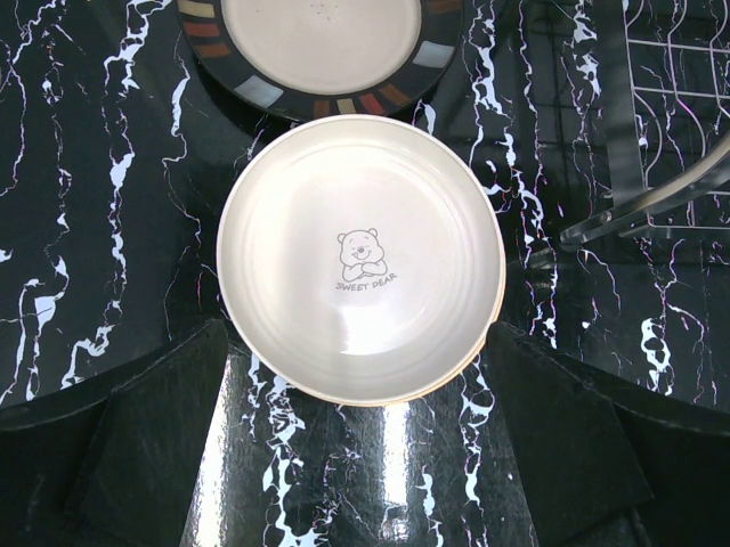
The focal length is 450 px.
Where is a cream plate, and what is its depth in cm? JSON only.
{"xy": [361, 251], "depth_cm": 32.4}
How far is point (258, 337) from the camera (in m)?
0.288
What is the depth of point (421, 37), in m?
0.356
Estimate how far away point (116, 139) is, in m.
0.326
